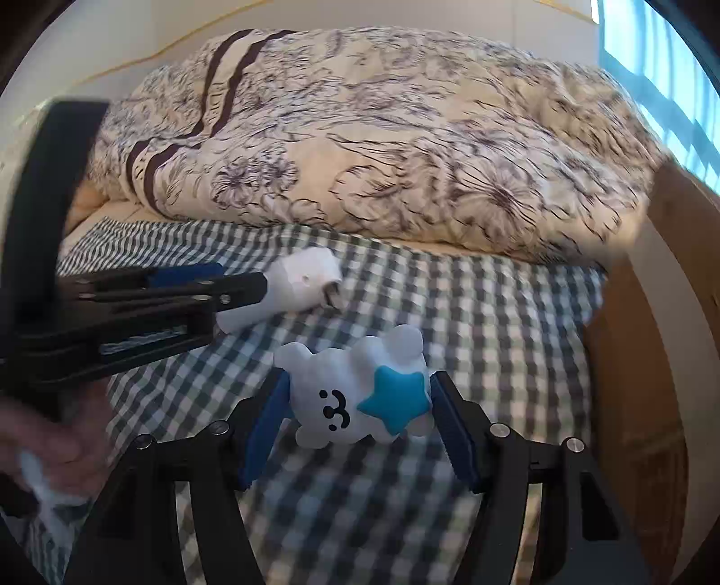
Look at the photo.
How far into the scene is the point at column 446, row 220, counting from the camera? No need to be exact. 23 centimetres.
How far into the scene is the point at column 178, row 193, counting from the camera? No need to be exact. 29 centimetres.
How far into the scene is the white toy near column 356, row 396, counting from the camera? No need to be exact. 10 centimetres.
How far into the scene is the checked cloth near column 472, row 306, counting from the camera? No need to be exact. 20 centimetres.
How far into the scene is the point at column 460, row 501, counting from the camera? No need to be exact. 11 centimetres.
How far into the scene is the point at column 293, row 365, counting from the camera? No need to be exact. 11 centimetres.
